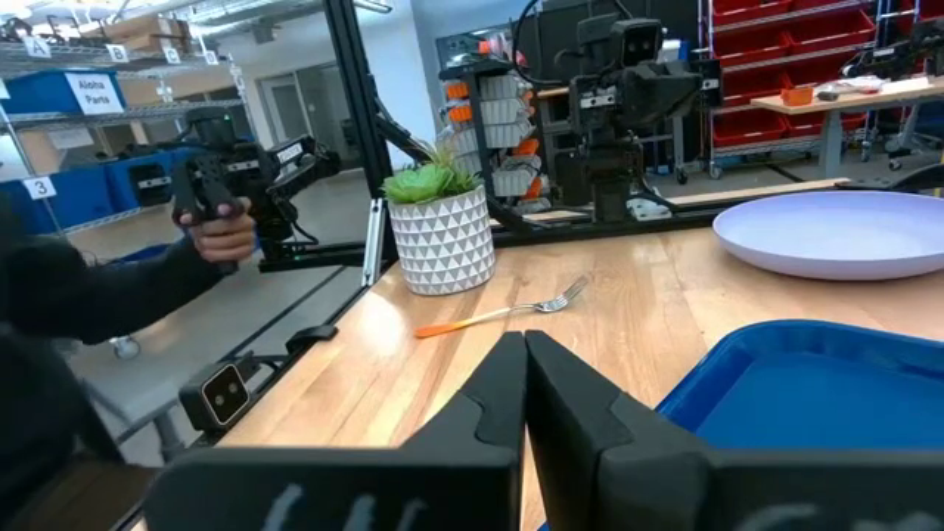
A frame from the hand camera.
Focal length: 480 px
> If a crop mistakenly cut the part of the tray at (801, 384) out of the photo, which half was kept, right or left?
left
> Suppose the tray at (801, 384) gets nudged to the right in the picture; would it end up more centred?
no
